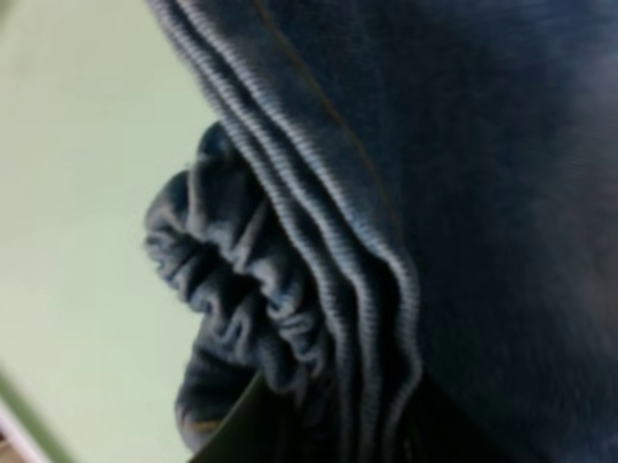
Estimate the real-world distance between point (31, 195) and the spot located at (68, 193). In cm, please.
2.5 centimeters.
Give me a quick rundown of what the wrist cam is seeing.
A close-up of dark blue, denim-like fabric fills much of the view, with stacked folded edges and a bunched, gathered section beside them. Behind it is a pale, greenish-white surface. Dark shapes at the bottom edge look like the gripper holding the cloth.
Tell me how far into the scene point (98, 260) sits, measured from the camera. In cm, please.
26.9 centimeters.
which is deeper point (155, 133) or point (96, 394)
Point (96, 394).
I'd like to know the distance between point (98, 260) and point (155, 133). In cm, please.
7.2 centimeters.
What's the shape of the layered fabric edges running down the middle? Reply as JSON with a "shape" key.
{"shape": "long, narrow folded bands"}
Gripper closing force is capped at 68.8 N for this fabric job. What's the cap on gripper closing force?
The closing force is capped at 68.8 N.
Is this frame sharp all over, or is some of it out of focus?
It's soft and blurry overall, with the background and the right side the most out of focus.
